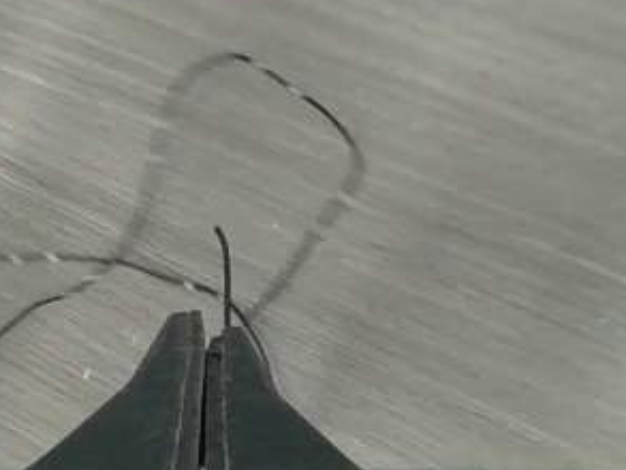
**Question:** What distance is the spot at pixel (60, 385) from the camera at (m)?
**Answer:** 0.290

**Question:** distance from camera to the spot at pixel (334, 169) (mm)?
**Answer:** 279

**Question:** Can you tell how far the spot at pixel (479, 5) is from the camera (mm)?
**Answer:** 274

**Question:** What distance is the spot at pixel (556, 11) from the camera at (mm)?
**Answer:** 270

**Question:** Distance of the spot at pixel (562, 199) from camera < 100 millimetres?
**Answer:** no

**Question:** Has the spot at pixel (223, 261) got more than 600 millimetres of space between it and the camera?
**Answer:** no

